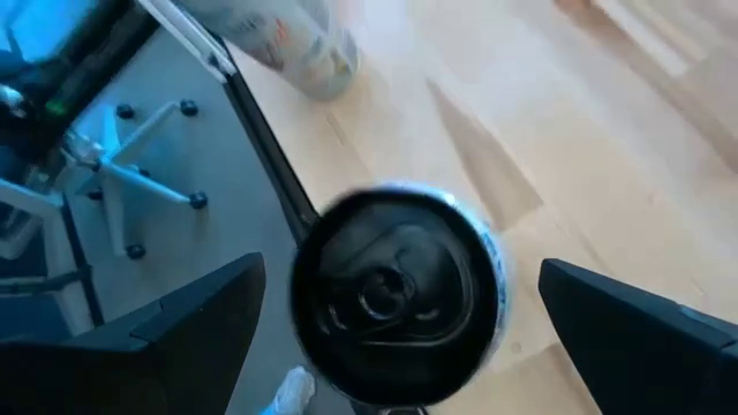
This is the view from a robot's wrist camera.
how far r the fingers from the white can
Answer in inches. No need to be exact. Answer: approximately 7 in
